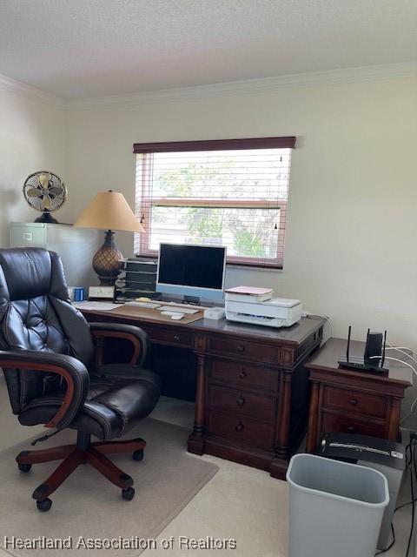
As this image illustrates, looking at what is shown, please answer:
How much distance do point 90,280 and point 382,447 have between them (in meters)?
2.49

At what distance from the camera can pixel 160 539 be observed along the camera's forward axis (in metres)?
1.73

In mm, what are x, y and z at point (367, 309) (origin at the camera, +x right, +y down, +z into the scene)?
(1020, 198, 2725)

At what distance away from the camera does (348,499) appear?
149 cm

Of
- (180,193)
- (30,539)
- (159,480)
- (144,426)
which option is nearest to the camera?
(30,539)

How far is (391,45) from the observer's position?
2.29 meters

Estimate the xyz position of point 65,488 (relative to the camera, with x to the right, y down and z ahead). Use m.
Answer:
(-0.68, 1.00, 2.01)

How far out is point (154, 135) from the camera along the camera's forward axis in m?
3.32

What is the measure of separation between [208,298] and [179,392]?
789 mm

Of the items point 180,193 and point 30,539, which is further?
point 180,193

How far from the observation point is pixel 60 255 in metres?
3.20

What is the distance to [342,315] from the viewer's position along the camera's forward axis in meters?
2.79

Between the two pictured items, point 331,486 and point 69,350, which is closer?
point 331,486

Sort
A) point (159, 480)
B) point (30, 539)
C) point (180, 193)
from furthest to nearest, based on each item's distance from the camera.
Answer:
point (180, 193)
point (159, 480)
point (30, 539)

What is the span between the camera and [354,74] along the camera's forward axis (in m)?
2.63

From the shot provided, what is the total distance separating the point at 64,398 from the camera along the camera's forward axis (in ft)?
6.03

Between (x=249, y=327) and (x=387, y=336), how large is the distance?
0.98 meters

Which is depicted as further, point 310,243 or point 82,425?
point 310,243

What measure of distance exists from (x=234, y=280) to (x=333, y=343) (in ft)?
2.85

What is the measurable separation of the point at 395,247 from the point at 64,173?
9.13 feet

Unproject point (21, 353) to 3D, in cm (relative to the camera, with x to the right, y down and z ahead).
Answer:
(-81, 32, 183)

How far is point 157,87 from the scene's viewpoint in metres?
3.15

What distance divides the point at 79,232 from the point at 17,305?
1.32 metres
